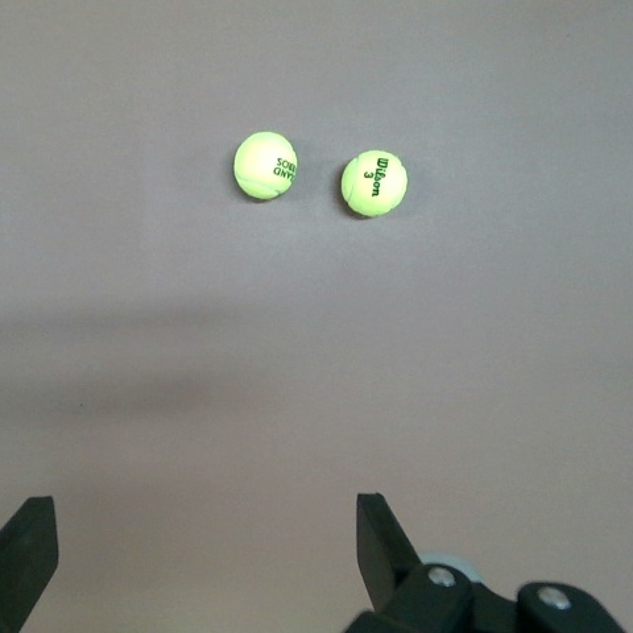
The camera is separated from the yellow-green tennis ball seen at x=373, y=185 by 21 in.
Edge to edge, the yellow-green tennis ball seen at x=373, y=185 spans 3 in.
